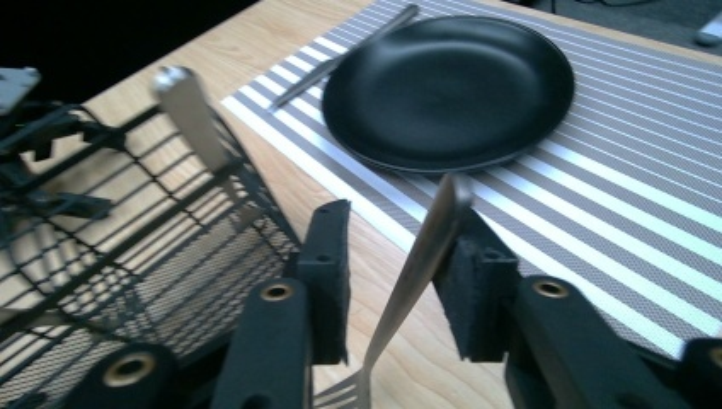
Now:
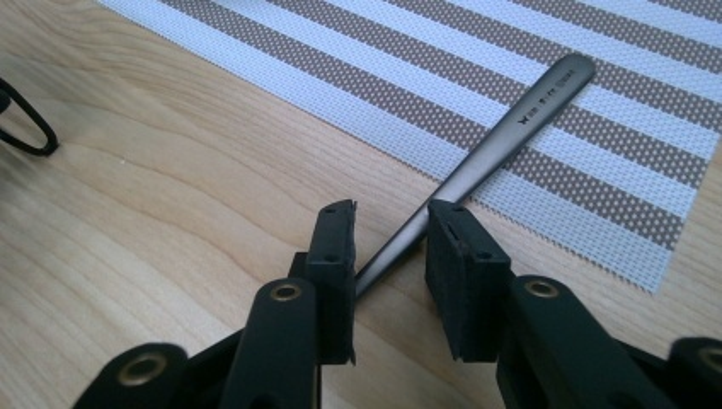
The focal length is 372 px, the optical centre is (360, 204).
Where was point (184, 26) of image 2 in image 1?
[379, 216]
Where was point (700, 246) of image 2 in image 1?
out of view
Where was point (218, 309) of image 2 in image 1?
[389, 390]
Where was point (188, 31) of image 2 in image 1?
[381, 220]
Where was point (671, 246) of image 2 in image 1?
out of view
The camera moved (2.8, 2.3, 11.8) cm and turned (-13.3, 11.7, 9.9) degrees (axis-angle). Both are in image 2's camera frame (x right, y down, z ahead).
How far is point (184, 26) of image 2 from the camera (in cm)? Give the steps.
Same point in image 1: (379, 216)
Lens distortion: small
Without the rotation = (379, 216) rotated by (13.3, -11.7, -9.9) degrees = (296, 132)
Shift in x = 296 - 184 = 112 px
Pixels from centre = 296 - 360 = -64 px
Depth = (focal length · move right - pixels from centre · move ahead) / shift = (372 · 2.8 - (-64) · 11.8) / 112 = (1041.6 - (-755.2)) / 112 = 1796.8 / 112 = 16.0 cm
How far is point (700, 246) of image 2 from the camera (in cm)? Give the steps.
Same point in image 1: out of view, so can't triangulate
Depth ≈ 10.7 cm
